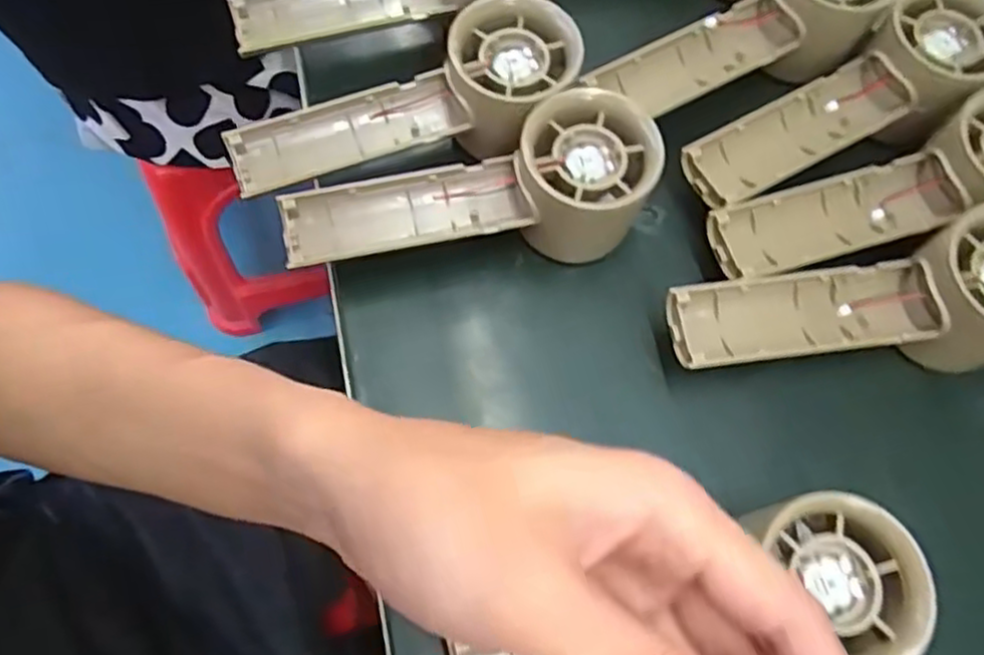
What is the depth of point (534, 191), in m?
0.281
